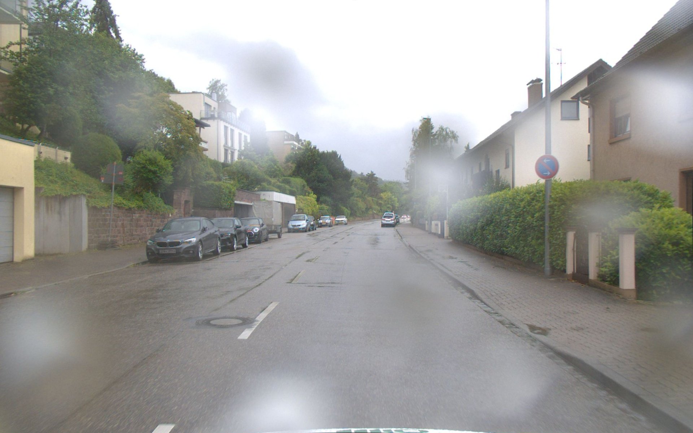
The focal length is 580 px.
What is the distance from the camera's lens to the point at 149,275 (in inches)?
631

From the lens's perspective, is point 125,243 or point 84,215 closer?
point 84,215

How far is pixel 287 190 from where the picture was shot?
69.9 m

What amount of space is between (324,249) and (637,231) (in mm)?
15451

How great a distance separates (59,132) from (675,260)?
95.2 feet

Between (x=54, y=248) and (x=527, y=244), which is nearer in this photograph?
(x=527, y=244)

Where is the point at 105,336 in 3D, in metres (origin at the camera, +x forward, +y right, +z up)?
(7.61, -3.22, -1.54)

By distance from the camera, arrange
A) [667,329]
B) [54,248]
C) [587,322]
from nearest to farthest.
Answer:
[667,329] < [587,322] < [54,248]

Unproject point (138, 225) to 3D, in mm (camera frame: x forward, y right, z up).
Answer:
(28409, -10412, -585)

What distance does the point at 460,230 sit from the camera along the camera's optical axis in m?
28.4

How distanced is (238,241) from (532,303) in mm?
18266

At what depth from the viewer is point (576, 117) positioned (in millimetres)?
39023

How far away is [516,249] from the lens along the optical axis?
1750 cm

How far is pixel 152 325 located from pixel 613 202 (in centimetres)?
1045

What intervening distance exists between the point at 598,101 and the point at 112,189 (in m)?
21.4

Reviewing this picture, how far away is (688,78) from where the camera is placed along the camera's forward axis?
1706cm

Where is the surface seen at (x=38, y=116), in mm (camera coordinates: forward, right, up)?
(26999, -14511, 4274)

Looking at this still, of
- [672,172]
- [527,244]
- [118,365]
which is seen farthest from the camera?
[672,172]

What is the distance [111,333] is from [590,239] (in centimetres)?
984

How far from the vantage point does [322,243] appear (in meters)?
29.0

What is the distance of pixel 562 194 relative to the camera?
13.9m

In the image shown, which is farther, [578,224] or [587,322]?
[578,224]

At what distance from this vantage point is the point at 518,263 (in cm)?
1656
